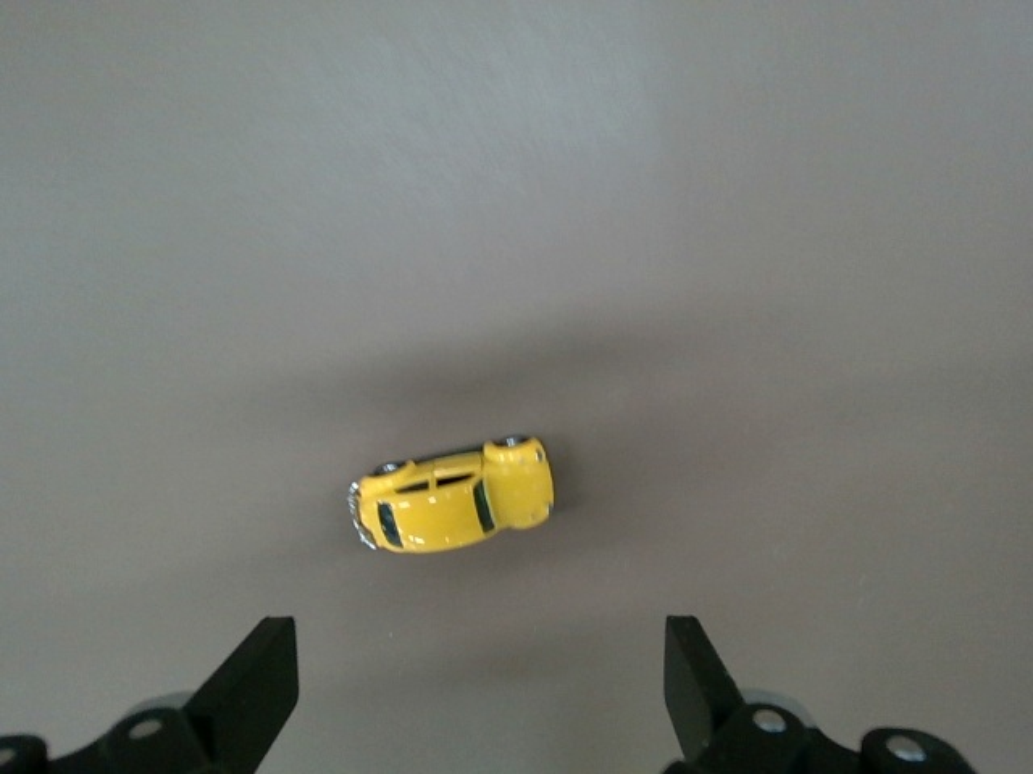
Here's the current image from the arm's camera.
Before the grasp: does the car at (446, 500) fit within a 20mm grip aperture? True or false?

False.

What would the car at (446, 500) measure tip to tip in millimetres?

110

